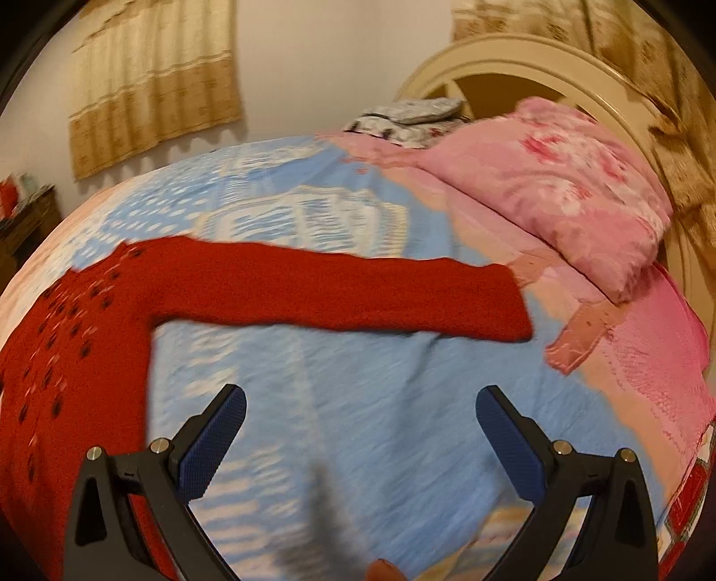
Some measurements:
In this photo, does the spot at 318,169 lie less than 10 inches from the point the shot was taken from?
nope
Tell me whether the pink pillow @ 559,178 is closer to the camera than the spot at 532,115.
yep
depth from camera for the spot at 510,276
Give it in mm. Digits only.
251
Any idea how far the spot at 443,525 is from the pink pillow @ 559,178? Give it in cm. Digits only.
48.1
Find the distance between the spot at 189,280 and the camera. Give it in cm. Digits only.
25.5
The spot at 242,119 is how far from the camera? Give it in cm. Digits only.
142.6
